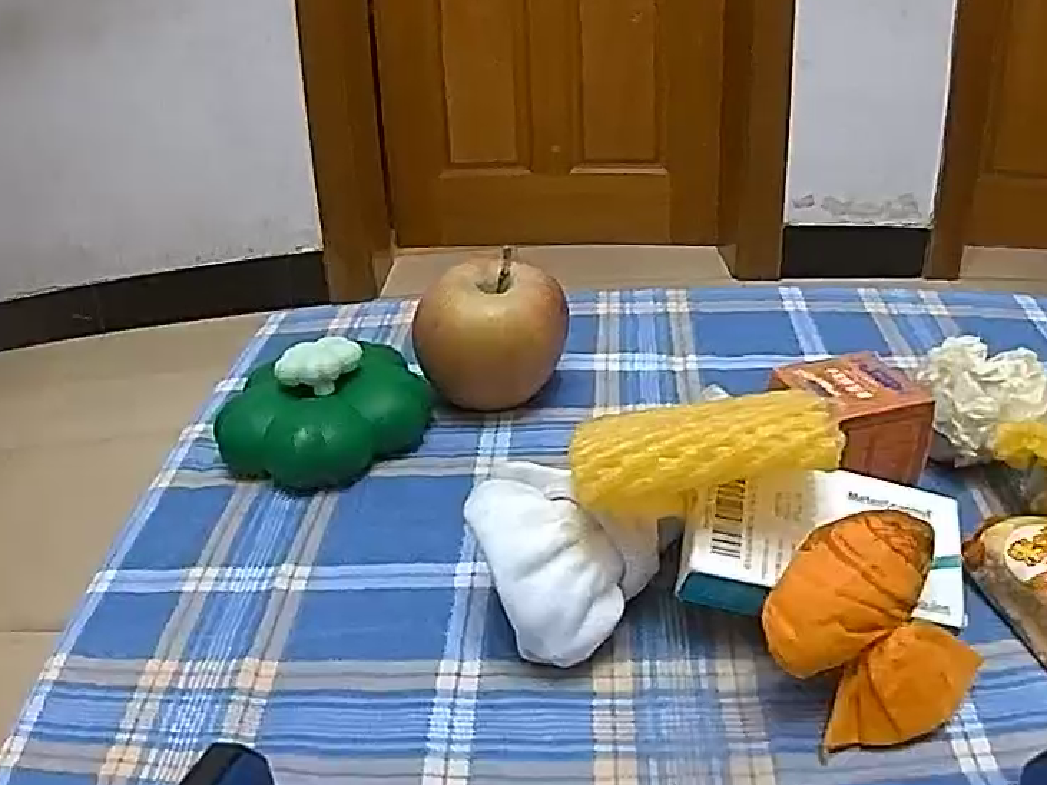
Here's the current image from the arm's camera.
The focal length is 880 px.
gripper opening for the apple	2.5 inches
